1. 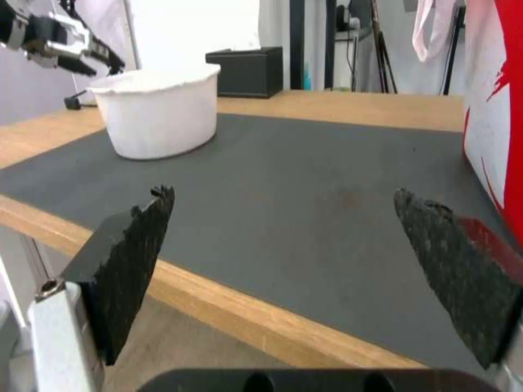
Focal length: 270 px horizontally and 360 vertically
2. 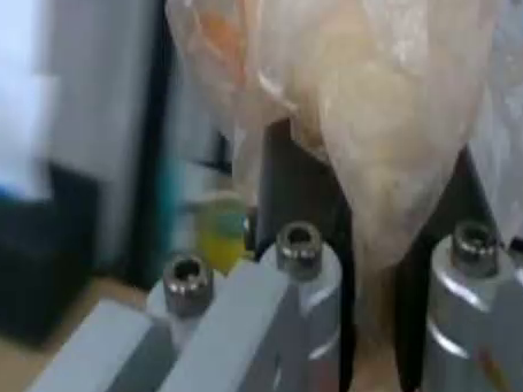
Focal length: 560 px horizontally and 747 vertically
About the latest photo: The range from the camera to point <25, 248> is 55.2 cm.
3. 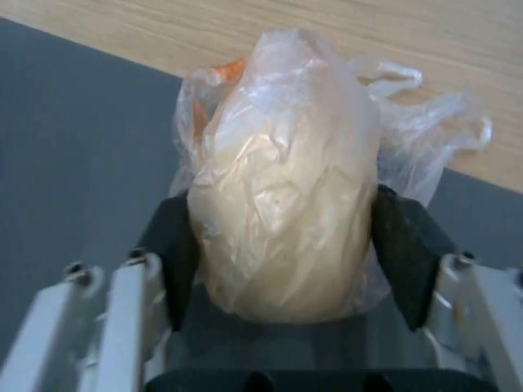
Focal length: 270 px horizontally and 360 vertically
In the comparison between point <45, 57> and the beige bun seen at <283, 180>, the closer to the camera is the beige bun seen at <283, 180>.
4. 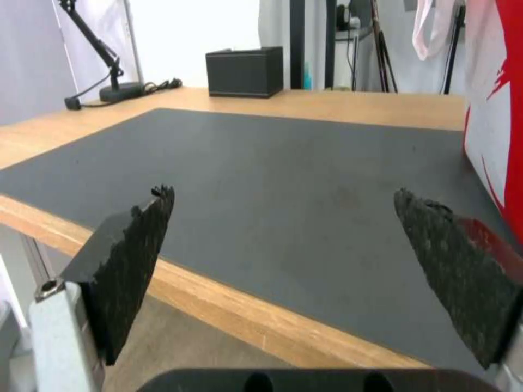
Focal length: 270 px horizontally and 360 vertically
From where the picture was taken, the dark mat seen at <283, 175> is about 37.0 cm away.
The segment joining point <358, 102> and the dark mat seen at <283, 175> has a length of 36.5 cm.
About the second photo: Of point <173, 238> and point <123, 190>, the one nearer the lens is point <123, 190>.
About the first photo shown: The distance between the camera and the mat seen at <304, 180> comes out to 35.5 cm.
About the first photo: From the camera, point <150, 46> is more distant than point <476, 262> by 94.8 cm.
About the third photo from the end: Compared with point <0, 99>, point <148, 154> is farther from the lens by 21.2 cm.
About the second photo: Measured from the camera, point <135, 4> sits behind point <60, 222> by 25.6 cm.
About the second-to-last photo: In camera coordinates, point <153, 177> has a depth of 12.9 cm.
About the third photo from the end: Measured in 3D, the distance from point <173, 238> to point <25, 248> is 42.8 cm.
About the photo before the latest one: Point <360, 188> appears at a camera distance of 9.6 cm.
